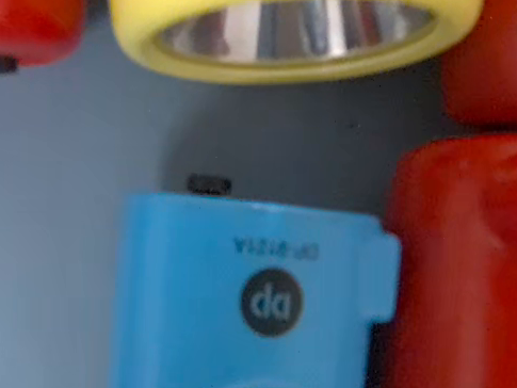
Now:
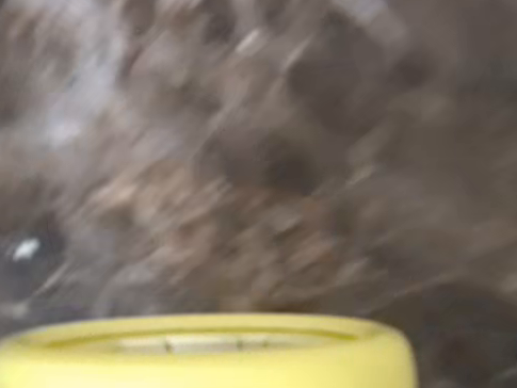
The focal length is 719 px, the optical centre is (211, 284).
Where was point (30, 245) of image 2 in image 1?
out of view
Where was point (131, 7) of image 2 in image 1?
out of view
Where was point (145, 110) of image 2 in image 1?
out of view
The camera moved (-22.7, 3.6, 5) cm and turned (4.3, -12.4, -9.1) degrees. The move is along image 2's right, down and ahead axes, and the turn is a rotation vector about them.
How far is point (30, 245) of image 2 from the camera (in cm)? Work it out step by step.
In image 1: out of view, so can't triangulate
Depth by eye ≈ 12.0 cm
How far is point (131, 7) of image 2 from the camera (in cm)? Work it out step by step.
In image 1: out of view, so can't triangulate
Depth by eye ≈ 11.5 cm
